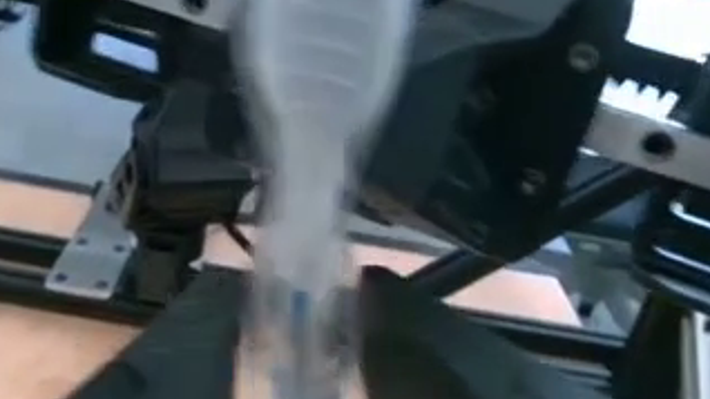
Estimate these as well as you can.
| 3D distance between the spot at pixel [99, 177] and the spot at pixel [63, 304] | 207.1 cm |
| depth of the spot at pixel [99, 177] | 245.6 cm |
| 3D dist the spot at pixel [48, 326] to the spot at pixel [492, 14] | 45.6 cm |
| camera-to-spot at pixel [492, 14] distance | 13.2 cm |
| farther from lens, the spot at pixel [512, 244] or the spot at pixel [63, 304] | The spot at pixel [63, 304] |
